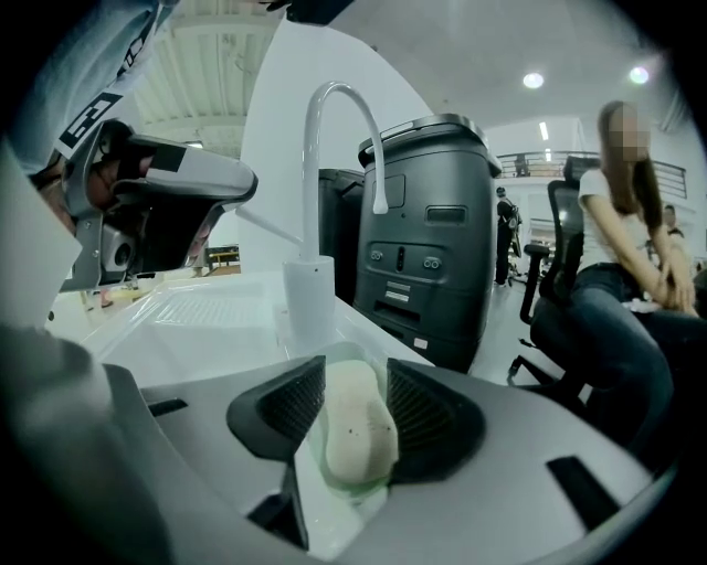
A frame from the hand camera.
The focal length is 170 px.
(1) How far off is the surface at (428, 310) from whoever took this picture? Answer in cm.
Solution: 13.4 cm
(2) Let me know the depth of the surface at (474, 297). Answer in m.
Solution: 0.112 m
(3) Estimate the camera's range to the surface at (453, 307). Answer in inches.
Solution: 4.8 in
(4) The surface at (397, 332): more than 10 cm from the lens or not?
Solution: yes
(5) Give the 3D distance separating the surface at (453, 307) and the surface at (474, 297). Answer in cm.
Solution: 1.8 cm
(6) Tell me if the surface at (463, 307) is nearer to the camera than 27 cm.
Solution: yes
